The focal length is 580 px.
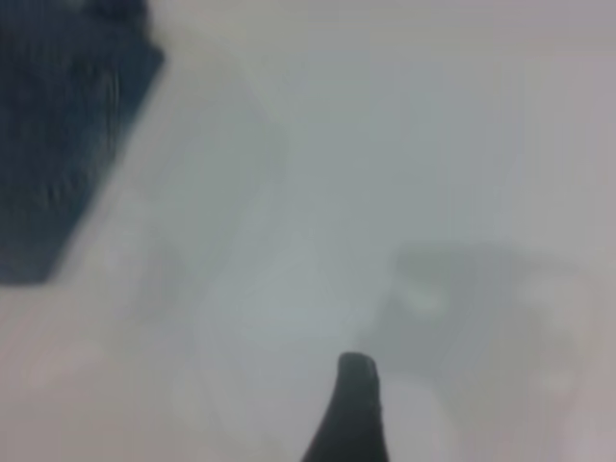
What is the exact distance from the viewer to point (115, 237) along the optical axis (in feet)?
1.57

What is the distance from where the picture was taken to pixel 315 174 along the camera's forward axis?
0.49m

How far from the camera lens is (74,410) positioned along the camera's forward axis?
0.47m

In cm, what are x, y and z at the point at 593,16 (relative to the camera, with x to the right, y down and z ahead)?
(24.8, -18.8, 50.3)

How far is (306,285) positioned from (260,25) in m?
0.23

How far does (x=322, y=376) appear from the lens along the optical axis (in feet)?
1.50

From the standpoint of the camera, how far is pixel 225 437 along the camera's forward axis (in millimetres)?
455

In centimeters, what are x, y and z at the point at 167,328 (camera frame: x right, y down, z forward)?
(-10.8, 7.4, 47.1)

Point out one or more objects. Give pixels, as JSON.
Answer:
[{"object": "pants", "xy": [58, 125]}]

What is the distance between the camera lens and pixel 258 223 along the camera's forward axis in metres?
0.49

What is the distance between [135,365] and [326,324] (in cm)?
15.6

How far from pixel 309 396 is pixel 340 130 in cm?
22.1

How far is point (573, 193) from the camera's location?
48.0 cm

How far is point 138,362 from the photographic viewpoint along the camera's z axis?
46.9 centimetres

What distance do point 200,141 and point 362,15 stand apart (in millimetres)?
179
